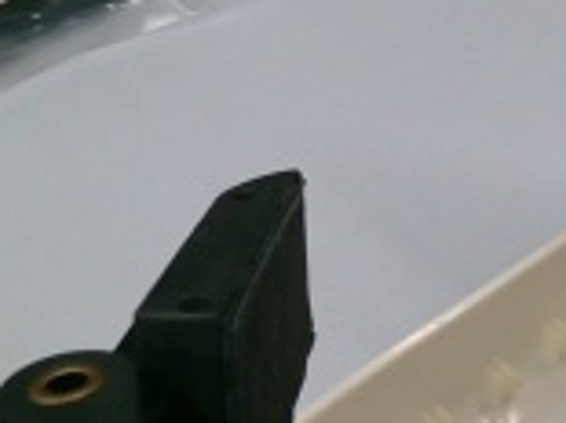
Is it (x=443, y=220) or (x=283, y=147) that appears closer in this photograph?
(x=443, y=220)

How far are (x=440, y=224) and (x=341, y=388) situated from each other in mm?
121

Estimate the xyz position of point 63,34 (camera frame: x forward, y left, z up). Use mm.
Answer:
(418, 106, 89)

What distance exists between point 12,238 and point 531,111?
22.2cm

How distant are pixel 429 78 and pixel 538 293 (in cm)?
16.5

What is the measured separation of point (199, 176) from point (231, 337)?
10.84 inches

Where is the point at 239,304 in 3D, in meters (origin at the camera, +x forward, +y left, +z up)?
(0.073, 0.003, -0.008)

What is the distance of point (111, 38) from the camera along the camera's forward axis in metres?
0.419

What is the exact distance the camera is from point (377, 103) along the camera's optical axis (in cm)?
36.3

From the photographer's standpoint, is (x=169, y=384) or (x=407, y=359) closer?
(x=169, y=384)

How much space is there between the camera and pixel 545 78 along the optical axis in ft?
1.183

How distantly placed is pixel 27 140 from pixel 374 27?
17.1 cm

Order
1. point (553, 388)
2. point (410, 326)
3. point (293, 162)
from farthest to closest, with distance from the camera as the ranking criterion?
point (293, 162), point (410, 326), point (553, 388)

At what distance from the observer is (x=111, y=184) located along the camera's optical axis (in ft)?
1.140

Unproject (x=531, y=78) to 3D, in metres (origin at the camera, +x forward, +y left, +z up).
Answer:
(0.362, -0.118, 0.063)

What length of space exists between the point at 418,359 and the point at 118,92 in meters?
0.229

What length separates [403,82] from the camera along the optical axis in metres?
0.371

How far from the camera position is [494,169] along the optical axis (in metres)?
0.324

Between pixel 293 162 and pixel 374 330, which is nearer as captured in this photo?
pixel 374 330

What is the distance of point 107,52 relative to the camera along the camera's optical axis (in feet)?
1.352

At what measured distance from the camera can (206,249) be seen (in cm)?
8.4

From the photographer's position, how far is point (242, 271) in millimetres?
78

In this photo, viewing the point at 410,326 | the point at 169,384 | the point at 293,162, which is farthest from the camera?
the point at 293,162
